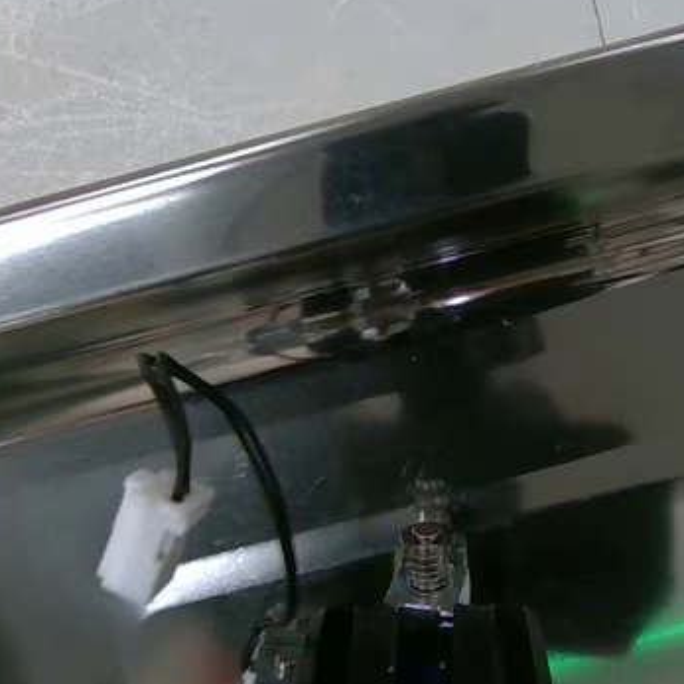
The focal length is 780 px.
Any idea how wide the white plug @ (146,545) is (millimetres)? 11 millimeters
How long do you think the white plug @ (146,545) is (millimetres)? 20 millimeters
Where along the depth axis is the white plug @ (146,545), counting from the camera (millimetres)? 112 millimeters
